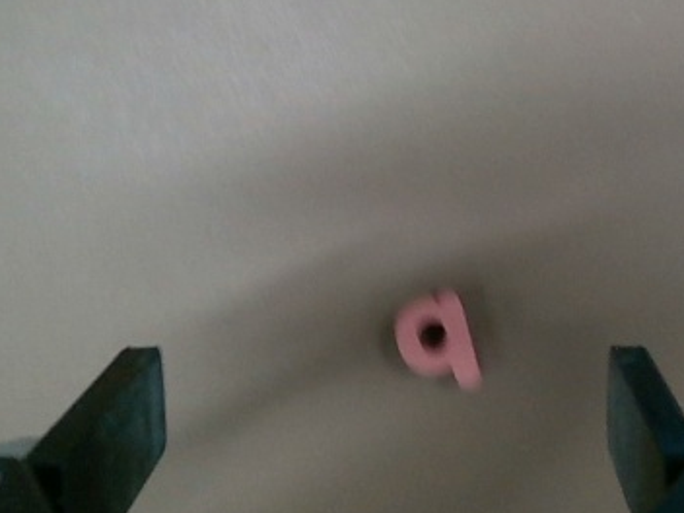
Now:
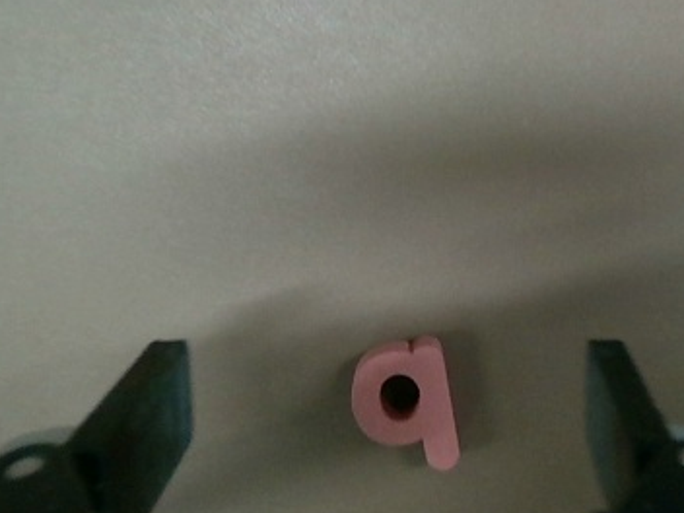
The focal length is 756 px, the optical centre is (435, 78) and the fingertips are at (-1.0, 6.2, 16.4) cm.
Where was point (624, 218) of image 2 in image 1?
[582, 186]
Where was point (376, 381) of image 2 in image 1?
[413, 328]
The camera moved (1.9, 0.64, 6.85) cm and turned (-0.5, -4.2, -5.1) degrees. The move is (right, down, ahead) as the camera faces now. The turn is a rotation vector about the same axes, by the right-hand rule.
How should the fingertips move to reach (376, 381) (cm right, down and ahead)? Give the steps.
Same point in image 1: (413, 328)
Lens distortion: small
Without the rotation = (413, 328) rotated by (0.5, 4.2, 5.1) degrees = (447, 320)
Disparity in x = 447 - 376 = 71 px
Pixels from centre = 447 - 435 = 12 px
Depth = (focal length × move right - pixels from centre × move ahead) / disparity = (756 × 1.9 - 12 × 6.85) / 71 = (1436.4 - 82.2) / 71 = 1354.2 / 71 = 19.1 cm
Right of the camera = (x - centre x) × depth / focal length = (376 - 435) × 19.1 / 756 = -1.5 cm
Down from the camera = (y - centre y) × depth / focal length = (381 - 78) × 19.1 / 756 = 7.7 cm
Offset = (right, down, depth) - fingertips = (-1.5, 7.7, 19.1) - (-1.0, 6.2, 16.4) = (-0.5, 1.5, 2.7) cm
Between the fingers? no
